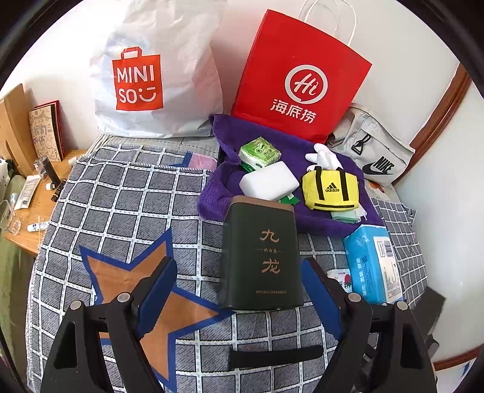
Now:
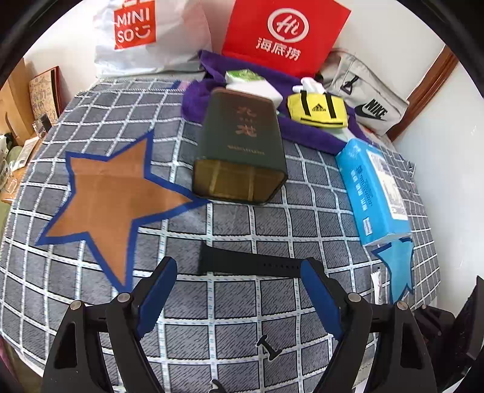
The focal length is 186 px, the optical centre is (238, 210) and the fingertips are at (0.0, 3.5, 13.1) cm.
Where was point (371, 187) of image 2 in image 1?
[373, 278]
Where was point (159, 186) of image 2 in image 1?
[186, 300]
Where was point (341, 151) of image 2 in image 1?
[349, 235]
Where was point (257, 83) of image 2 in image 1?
[275, 167]
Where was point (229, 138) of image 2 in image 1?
[256, 279]
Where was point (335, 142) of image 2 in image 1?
[345, 229]
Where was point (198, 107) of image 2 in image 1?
[217, 210]
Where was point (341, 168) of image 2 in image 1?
[348, 252]
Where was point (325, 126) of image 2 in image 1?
[337, 209]
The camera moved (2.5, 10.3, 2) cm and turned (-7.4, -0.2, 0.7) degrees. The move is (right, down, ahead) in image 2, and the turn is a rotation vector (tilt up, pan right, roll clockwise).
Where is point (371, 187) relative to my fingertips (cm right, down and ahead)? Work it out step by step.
In image 1: (373, 278)
Lens distortion: too large to triangulate
Depth ≈ 20.2 cm
Right of the camera ≈ 17.8 cm
Down from the camera ≈ -3.1 cm
From the fingertips = (right, down, depth) − fingertips = (17.8, -3.1, 20.2) − (0.0, 3.5, 13.1) = (17.8, -6.6, 7.1) cm
Would the fingertips close on that exact spot? no
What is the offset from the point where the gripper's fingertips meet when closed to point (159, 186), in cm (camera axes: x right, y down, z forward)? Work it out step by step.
In image 1: (186, 300)
Lens distortion: too large to triangulate
Depth ≈ 17.8 cm
Right of the camera ≈ -8.1 cm
Down from the camera ≈ -2.4 cm
From the fingertips = (right, down, depth) − fingertips = (-8.1, -2.4, 17.8) − (0.0, 3.5, 13.1) = (-8.1, -5.9, 4.7) cm
Would the fingertips close on that exact spot? no
